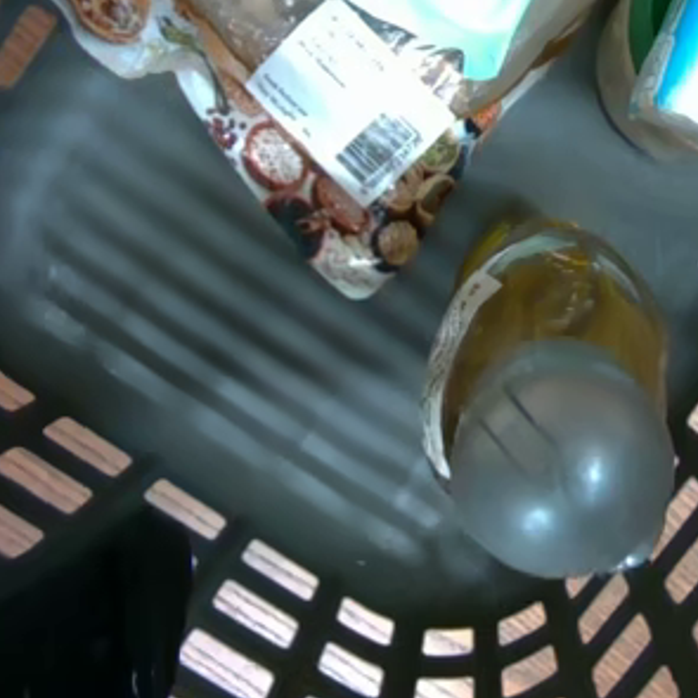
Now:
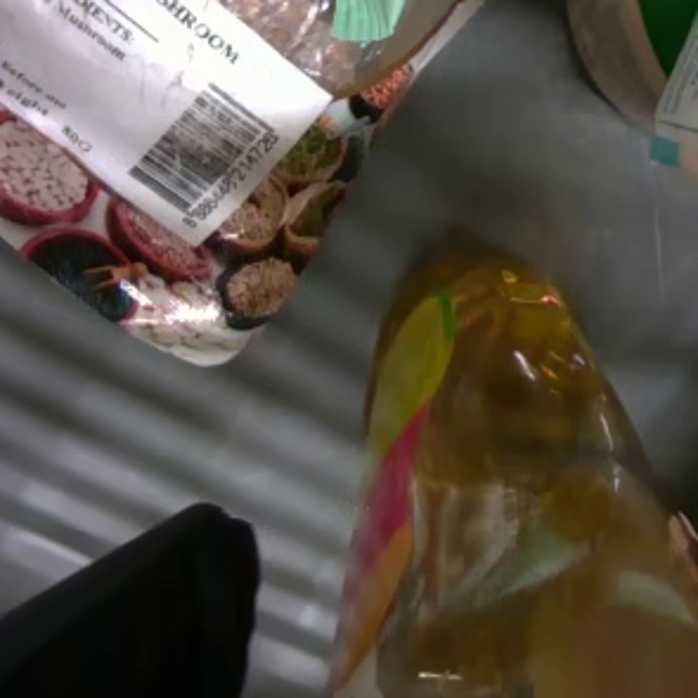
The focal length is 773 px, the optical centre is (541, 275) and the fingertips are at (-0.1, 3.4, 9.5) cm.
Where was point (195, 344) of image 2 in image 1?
[351, 279]
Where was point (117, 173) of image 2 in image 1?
[328, 157]
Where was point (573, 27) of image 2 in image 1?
[602, 92]
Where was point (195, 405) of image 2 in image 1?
[343, 334]
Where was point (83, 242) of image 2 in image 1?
[298, 203]
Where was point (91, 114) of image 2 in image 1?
[321, 120]
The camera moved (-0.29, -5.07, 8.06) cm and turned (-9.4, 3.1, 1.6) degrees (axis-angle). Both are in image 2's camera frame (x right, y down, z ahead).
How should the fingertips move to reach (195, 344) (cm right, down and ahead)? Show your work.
Same point in image 1: (351, 279)
Lens distortion: small
Corrected for the turn = (351, 279) rotated by (9.4, -3.1, -1.6) degrees = (302, 156)
Parallax in y = 156 − 344 = -188 px
Pixels from centre = 156 − 275 = -119 px
Depth = (focal length × move down − pixels from centre × move ahead) / parallax = (773 × (-5.07) − (-119) × 8.06) / (-188) = (-3919.11 − (-959.14)) / (-188) = -2959.97 / (-188) = 15.7 cm
Right of the camera = (x − centre x) × depth / focal length = (195 − 541) × 15.7 / 773 = -7.0 cm
Down from the camera = (y − centre y) × depth / focal length = (344 − 275) × 15.7 / 773 = 1.4 cm
Offset = (right, down, depth) − fingertips = (-7.0, 1.4, 15.7) − (-0.1, 3.4, 9.5) = (-6.9, -2.0, 6.2) cm
Between the fingers? no
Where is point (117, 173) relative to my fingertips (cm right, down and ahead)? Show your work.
Same point in image 1: (328, 157)
Lens distortion: small
Corrected for the turn = (328, 157) rotated by (9.4, -3.1, -1.6) degrees = (267, 26)
Parallax in x = 267 − 117 = 150 px
Pixels from centre = 267 − 541 = -274 px
Depth = (focal length × move right − pixels from centre × move ahead) / parallax = (773 × (-0.29) − (-274) × 8.06) / 150 = (-224.17 − (-2208.44)) / 150 = 1984.27 / 150 = 13.2 cm
Right of the camera = (x − centre x) × depth / focal length = (117 − 541) × 13.2 / 773 = -7.2 cm
Down from the camera = (y − centre y) × depth / focal length = (173 − 275) × 13.2 / 773 = -1.7 cm
Offset = (right, down, depth) − fingertips = (-7.2, -1.7, 13.2) − (-0.1, 3.4, 9.5) = (-7.1, -5.1, 3.7) cm
Between the fingers? no
